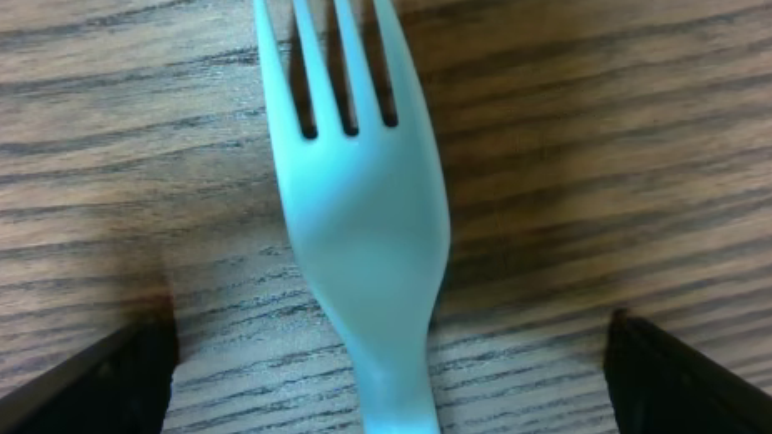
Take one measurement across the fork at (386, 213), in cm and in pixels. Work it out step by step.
Real size ≈ 2.5 cm
Edges: (289, 232), (446, 202)
Apparent size = √((446 - 289)² + (232 - 202)²) = 160 px
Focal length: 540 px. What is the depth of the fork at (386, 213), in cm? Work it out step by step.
Depth = focal length · real size / apparent size = 540 · 2.5 / 160 = 8.4 cm
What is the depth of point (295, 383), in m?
0.10
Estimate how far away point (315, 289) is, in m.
0.09
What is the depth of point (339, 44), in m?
0.08
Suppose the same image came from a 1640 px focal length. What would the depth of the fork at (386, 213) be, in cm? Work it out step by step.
Depth = focal length · real size / apparent size = 1640 · 2.5 / 160 = 25.6 cm
